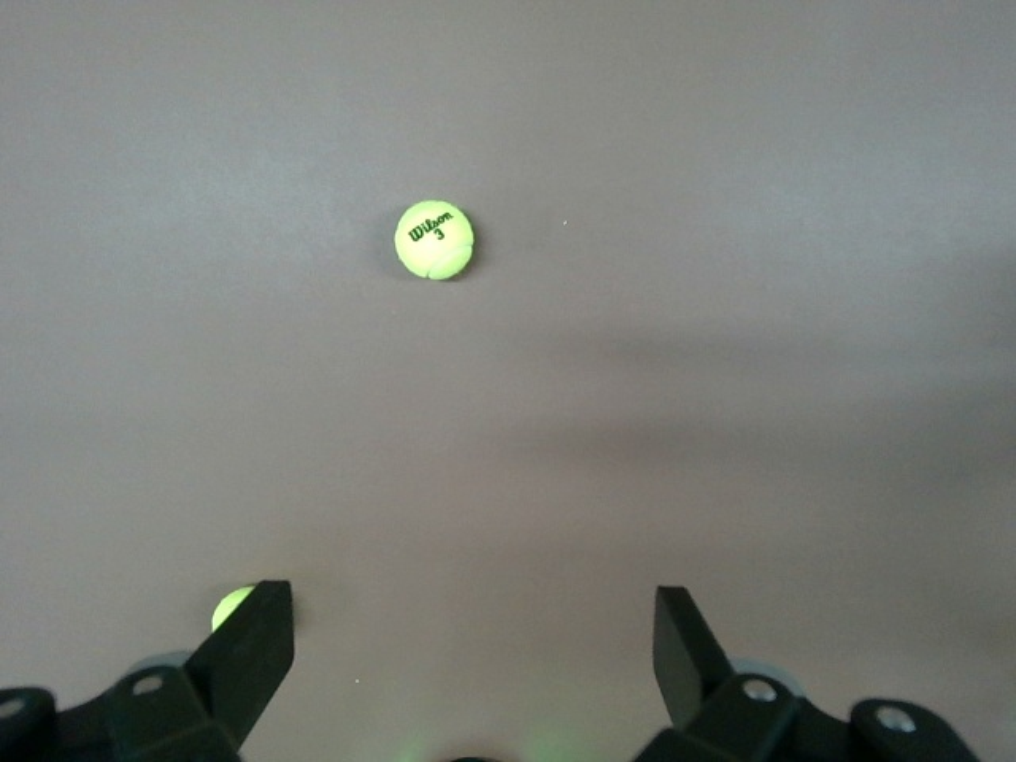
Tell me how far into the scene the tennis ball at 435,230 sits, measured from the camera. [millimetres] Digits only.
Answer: 518
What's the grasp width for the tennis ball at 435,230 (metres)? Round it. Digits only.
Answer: 0.07
